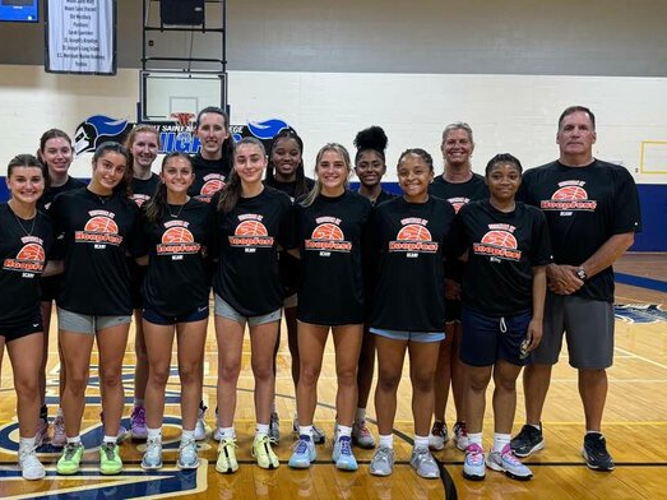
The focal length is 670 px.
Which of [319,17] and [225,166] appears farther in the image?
[319,17]

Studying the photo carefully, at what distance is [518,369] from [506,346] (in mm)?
152

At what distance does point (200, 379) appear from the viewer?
3.47 meters

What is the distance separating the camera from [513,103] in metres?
16.1

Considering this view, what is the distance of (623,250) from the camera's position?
362 cm

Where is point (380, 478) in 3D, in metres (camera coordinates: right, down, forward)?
(0.23, 1.16, 3.42)

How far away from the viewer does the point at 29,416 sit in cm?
318

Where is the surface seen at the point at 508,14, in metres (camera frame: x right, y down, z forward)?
(4.12, -5.61, 16.48)

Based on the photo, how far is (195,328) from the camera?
11.1 ft

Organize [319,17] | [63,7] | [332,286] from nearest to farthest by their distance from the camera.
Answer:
[332,286] < [63,7] < [319,17]

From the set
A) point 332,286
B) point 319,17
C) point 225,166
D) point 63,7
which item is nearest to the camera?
point 332,286

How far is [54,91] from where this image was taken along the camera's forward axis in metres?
14.3

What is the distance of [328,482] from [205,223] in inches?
56.6

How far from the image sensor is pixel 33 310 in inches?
123

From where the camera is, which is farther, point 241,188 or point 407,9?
point 407,9

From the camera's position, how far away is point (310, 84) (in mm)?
15308

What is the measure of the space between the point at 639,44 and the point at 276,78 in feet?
29.4

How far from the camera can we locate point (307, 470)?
348 cm

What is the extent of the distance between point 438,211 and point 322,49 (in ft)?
43.2

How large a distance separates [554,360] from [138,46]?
13804mm

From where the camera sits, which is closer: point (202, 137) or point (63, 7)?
point (202, 137)

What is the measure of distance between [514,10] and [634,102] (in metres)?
3.55

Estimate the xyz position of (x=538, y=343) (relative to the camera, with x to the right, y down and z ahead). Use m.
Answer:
(1.08, 0.50, 3.70)
